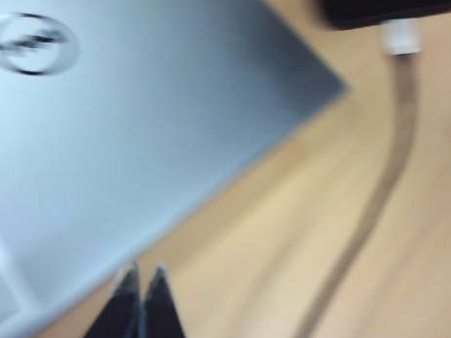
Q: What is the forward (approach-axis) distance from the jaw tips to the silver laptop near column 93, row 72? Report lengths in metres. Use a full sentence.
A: The fingertips would come level with the silver laptop near column 93, row 72 after a forward move of 0.146 m.
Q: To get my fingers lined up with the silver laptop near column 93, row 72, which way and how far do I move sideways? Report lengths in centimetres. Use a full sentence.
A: The lateral move that lines the hand up with the silver laptop near column 93, row 72 is 4.1 cm to the left.
